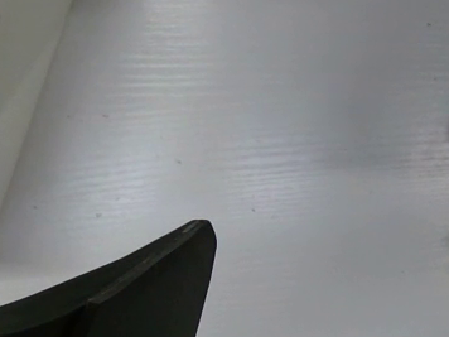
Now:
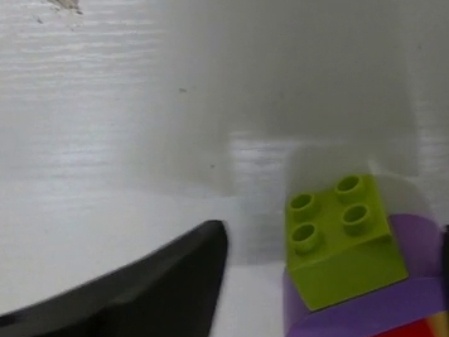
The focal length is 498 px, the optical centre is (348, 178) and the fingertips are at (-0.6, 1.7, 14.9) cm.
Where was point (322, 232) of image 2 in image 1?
out of view
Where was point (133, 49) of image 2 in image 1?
out of view
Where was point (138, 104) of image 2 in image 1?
[404, 32]
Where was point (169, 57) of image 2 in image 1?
[426, 2]
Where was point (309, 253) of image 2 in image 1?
out of view
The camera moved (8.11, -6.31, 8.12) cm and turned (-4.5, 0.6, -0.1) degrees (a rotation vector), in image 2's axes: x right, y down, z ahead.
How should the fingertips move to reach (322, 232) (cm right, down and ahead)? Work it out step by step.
Match in image 1: out of view, so can't triangulate
Depth ~ 13.9 cm
Right of the camera = (x - centre x) * depth / focal length = (322 - 348) * 13.9 / 498 = -0.7 cm
Down from the camera = (y - centre y) * depth / focal length = (232 - 178) * 13.9 / 498 = 1.5 cm
Offset = (right, down, depth) - fingertips = (-0.7, 1.5, 13.9) - (-0.6, 1.7, 14.9) = (-0.1, -0.2, -1.0) cm
Is that point where the fingertips would close? yes
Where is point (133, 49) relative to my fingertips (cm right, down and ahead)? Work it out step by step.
Match in image 1: out of view, so can't triangulate
Depth ~ 13.1 cm
Right of the camera = (x - centre x) * depth / focal length = (133 - 348) * 13.1 / 498 = -5.7 cm
Down from the camera = (y - centre y) * depth / focal length = (49 - 178) * 13.1 / 498 = -3.4 cm
Offset = (right, down, depth) - fingertips = (-5.7, -3.4, 13.1) - (-0.6, 1.7, 14.9) = (-5.1, -5.1, -1.8) cm
Is that point where the fingertips would close? no
